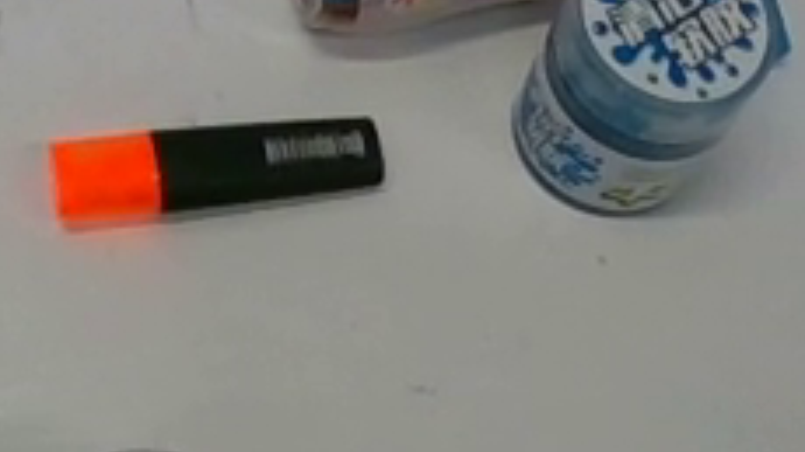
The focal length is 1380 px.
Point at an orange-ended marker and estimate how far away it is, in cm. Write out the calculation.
Pixel: (120, 176)
Opposite edges: (53, 185), (380, 149)
Size in pixels = √((380 - 53)² + (185 - 149)²) = 329 px
Real size ≈ 10.3 cm
Depth = focal length × real size / size in pixels = 1380 × 10.3 / 329 = 43.2 cm
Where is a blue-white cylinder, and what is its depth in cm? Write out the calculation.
Pixel: (663, 43)
Opposite edges: (560, 8), (726, 131)
Size in pixels = √((726 - 560)² + (131 - 8)²) = 207 px
Real size ≈ 6.1 cm
Depth = focal length × real size / size in pixels = 1380 × 6.1 / 207 = 40.7 cm
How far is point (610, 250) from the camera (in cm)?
45.6
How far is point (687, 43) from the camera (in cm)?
40.4
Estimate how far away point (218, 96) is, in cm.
45.2
